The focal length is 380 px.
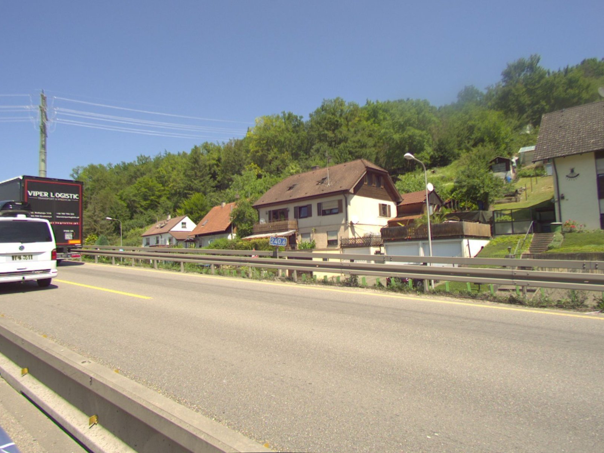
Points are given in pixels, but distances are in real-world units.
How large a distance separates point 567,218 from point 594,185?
270cm

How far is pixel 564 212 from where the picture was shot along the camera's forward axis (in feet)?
96.0

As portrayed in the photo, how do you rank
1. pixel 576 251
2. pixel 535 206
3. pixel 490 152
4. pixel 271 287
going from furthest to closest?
pixel 490 152
pixel 535 206
pixel 576 251
pixel 271 287

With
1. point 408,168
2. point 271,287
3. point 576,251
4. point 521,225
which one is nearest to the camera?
point 271,287

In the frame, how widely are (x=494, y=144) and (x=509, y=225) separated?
104 feet

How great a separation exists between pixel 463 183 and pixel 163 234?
46.0 m

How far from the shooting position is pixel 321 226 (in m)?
35.9

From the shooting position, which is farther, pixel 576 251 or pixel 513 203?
pixel 513 203

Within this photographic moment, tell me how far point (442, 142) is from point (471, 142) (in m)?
5.07

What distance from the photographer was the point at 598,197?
1103 inches

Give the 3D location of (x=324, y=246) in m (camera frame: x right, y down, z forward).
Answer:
(2.05, 1.84, 35.67)

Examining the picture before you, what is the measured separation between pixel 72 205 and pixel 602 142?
110 ft

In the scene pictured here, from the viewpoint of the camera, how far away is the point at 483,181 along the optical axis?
128 ft

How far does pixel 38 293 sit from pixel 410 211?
116ft

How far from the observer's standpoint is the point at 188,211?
74.7m

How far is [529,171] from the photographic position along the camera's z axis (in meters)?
50.2

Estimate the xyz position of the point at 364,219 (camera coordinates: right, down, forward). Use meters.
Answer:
(5.79, -0.65, 35.96)

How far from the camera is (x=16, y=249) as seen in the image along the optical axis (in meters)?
7.88

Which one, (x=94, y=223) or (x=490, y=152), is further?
(x=490, y=152)

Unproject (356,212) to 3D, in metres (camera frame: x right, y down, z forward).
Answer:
(4.99, -1.27, 35.03)

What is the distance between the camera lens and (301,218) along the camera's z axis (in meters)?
37.8

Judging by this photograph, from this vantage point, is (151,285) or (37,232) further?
(151,285)

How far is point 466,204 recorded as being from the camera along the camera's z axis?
39.5 metres
